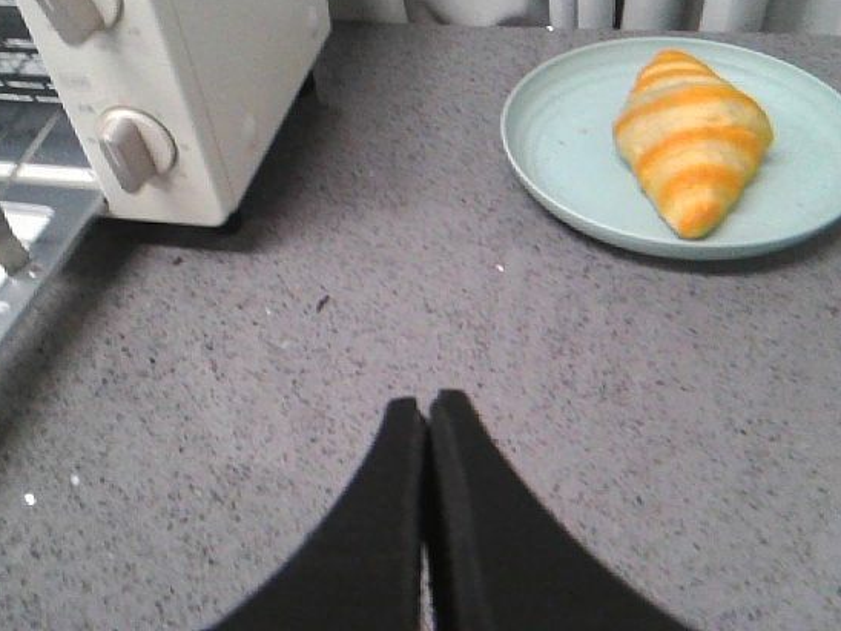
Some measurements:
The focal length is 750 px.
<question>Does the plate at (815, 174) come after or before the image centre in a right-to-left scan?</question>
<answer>before</answer>
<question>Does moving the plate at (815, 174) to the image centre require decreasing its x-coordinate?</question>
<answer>yes</answer>
